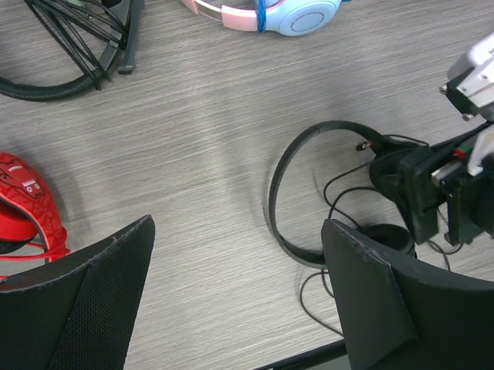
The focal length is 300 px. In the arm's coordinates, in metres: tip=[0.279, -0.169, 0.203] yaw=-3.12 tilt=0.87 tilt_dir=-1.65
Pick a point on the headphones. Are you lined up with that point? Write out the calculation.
Headphones: at (285, 17)
Spot straight below the gripper: (222, 200)
Offset right in the image ≈ 0.057 m
Offset up in the image ≈ 0.175 m
Image right, in the arm's axes = (cos(yaw), sin(yaw)) = (cos(-3.12), sin(-3.12)) = (-1.000, -0.022)
Image up, in the arm's axes = (-sin(yaw), cos(yaw)) = (0.022, -1.000)
Move = offset right × image right + offset up × image up = 0.057 × (-1.000, -0.022) + 0.175 × (0.022, -1.000) = (-0.053, -0.176) m
Goal = tip + move = (0.279, -0.169) + (-0.053, -0.176) = (0.226, -0.345) m
Length of the move = √((-0.053)² + (-0.176)²) = 0.184 m
Lined up (within 0.02 m)? 0.184 ≥ 0.02, so no
